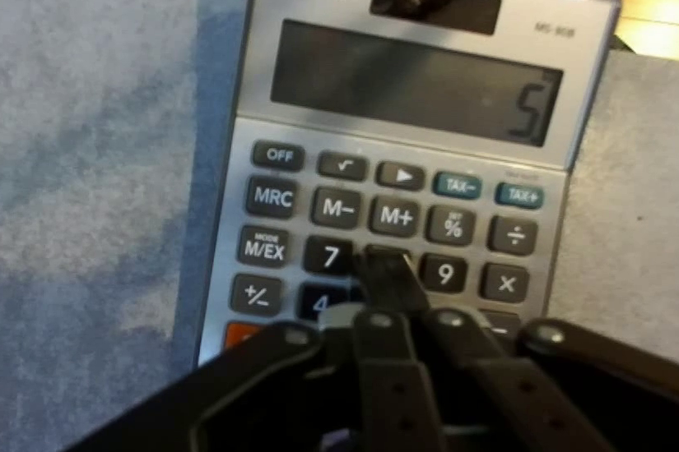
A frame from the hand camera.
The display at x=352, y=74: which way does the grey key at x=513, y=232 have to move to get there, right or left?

left

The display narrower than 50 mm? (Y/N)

Y

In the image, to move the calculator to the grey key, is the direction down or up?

down

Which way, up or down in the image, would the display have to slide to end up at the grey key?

down

